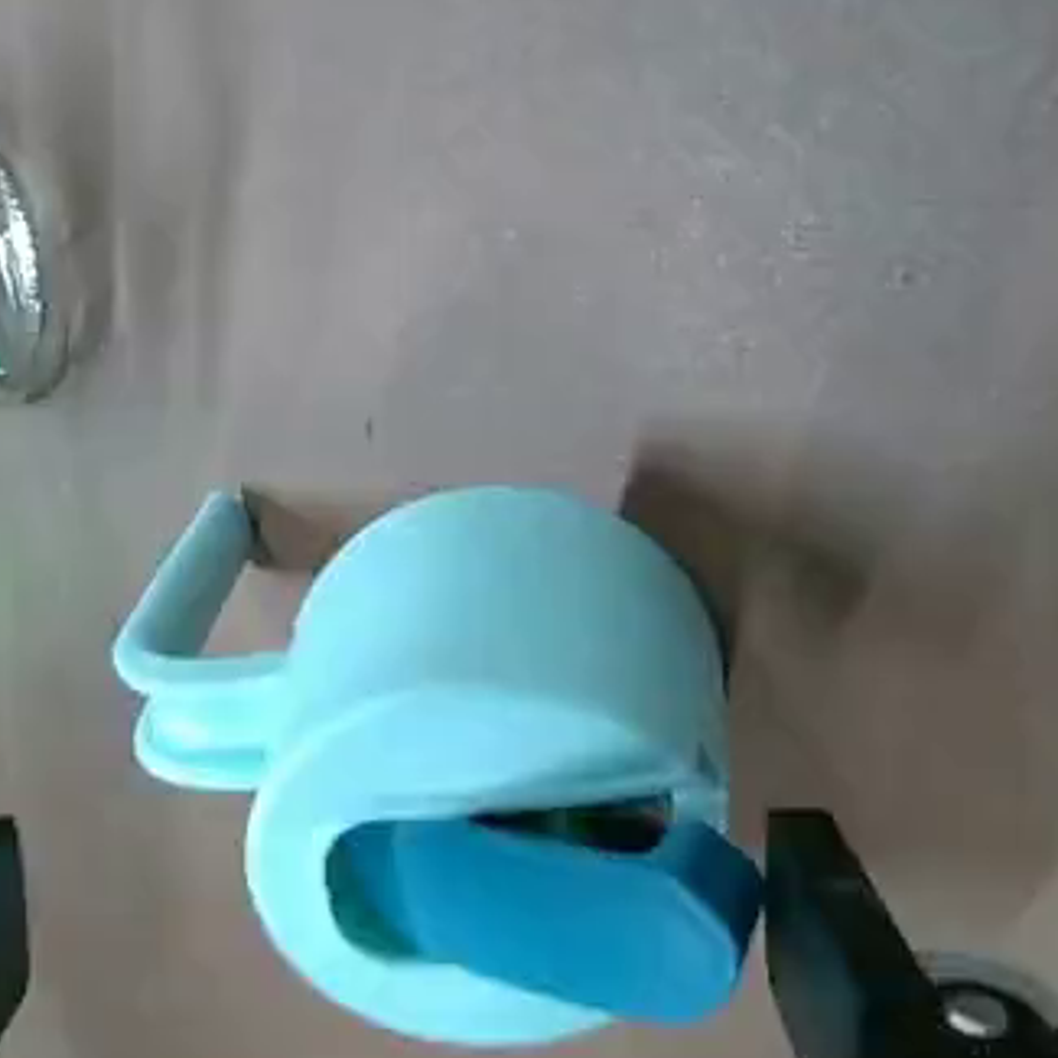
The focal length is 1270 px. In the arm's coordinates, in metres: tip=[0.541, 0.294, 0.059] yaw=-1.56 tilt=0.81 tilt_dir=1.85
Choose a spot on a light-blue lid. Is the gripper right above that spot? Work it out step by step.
Light-blue lid: at (489, 717)
Where the gripper would land: (403, 824)
Gap right in the picture ≈ 0.013 m
Gap up in the picture ≈ 0.021 m
Picture right, in the arm's axes = (cos(yaw), sin(yaw)) = (cos(-1.56), sin(-1.56)) = (0.011, -1.000)
Picture up, in the arm's axes = (-sin(yaw), cos(yaw)) = (1.000, 0.011)
Move = gap right · picture right + gap up · picture up = 0.013 · (0.011, -1.000) + 0.021 · (1.000, 0.011) = (0.021, -0.013) m
Target = tip + move = (0.541, 0.294) + (0.021, -0.013) = (0.562, 0.281) m
Length of the move = √(0.021² + (-0.013)²) = 0.025 m
Lined up (within 0.02 m)? 0.025 ≥ 0.02, so no
